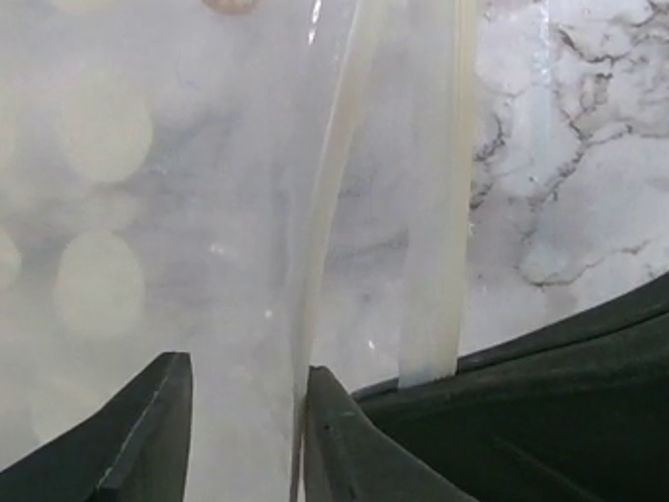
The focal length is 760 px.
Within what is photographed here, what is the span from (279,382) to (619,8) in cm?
19.7

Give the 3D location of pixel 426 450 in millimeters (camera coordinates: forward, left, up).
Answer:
(161, -19, -42)

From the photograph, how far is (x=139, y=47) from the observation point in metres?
0.265

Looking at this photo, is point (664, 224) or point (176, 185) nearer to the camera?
point (176, 185)

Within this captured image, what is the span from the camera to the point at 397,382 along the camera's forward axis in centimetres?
17.4

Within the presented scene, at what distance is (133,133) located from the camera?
0.881 feet

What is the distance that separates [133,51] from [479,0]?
13.0 centimetres

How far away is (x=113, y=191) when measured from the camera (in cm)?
26.9

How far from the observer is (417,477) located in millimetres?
88

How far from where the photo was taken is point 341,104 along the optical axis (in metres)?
0.285

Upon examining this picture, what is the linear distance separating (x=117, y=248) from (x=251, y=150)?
0.198 ft

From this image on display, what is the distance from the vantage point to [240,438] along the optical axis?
11.56 inches

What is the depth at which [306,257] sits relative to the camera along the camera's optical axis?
0.946 feet

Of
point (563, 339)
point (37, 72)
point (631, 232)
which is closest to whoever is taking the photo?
point (563, 339)

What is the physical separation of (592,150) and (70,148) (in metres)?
0.202

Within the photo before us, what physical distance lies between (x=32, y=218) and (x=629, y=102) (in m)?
0.235

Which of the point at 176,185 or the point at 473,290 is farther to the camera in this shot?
the point at 473,290

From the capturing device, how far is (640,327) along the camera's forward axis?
145 millimetres

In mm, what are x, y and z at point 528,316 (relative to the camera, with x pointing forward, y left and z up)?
(317, -79, -27)

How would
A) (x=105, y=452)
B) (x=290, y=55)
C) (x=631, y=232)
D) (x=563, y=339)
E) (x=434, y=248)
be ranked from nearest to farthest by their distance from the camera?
(x=105, y=452), (x=563, y=339), (x=290, y=55), (x=434, y=248), (x=631, y=232)

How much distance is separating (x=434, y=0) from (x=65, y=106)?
0.458 feet

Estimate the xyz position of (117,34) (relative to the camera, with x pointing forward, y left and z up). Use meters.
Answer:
(0.263, 0.076, 0.075)

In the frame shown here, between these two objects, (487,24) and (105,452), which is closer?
(105,452)
